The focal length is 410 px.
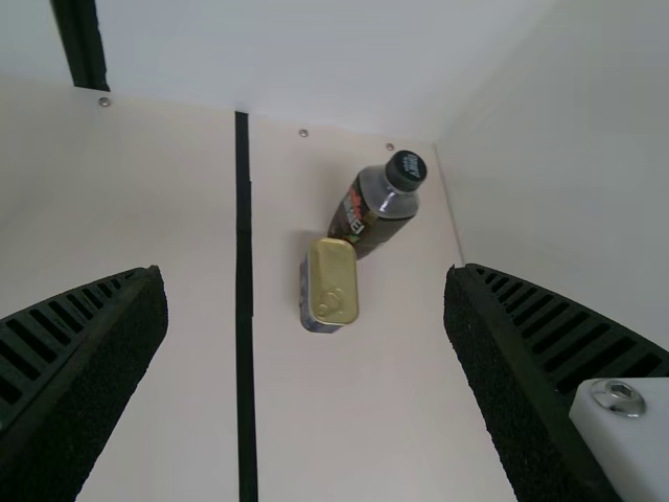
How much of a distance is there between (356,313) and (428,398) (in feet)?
0.463

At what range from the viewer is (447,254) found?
58.9 cm

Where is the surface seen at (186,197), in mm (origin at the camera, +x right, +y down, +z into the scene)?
(-176, -63, 486)

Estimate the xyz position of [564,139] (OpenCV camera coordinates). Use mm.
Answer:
(253, -122, 448)

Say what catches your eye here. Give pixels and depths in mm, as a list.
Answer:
- tin (331, 280): 451 mm

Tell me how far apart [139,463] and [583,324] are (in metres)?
0.395

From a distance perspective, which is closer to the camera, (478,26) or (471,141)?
(478,26)

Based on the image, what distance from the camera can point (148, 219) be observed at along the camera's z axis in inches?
18.05

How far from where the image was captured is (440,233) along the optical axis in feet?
1.973

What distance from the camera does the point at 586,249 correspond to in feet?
1.374

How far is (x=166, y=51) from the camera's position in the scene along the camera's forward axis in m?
0.473

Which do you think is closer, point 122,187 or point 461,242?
point 122,187

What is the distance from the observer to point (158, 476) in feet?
1.177

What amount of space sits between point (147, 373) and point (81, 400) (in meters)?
0.357

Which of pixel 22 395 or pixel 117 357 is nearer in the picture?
pixel 22 395

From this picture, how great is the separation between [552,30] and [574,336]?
51.6 centimetres

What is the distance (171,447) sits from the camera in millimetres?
372

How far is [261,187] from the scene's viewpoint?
52.8cm
